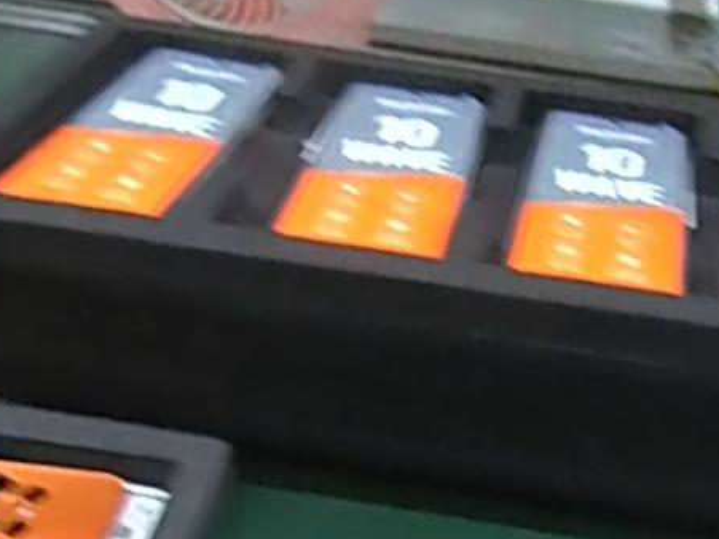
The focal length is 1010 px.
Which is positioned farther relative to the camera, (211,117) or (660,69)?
(660,69)

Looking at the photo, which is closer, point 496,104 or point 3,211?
point 3,211

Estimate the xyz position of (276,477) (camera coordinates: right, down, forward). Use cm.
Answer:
(-4.1, 10.5, 52.1)

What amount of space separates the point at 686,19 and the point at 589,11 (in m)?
0.104

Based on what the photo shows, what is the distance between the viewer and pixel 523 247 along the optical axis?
1.462 feet

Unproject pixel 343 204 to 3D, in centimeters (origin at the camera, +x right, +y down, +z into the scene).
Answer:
(-0.7, -3.0, 47.5)

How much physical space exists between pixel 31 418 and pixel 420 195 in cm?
21.6

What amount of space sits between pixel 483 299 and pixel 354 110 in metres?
0.176

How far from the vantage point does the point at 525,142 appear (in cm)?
54.7

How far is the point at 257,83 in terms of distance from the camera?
22.38 inches

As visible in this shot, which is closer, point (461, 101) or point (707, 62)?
point (461, 101)

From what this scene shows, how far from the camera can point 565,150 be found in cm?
51.9

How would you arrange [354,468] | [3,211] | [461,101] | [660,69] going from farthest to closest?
[660,69] → [461,101] → [354,468] → [3,211]

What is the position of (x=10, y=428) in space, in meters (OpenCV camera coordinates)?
(-0.165, 0.076, 0.507)

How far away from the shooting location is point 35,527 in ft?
1.564

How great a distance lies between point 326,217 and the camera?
18.42 inches

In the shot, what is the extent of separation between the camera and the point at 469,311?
42.4 cm

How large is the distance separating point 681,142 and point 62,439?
0.352 m

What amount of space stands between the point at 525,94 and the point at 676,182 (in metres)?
0.099

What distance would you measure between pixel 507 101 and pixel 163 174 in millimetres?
186

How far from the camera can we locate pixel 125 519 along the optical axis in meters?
0.483

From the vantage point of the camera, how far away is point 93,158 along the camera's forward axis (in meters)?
0.506

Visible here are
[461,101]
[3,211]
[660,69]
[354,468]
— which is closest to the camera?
[3,211]
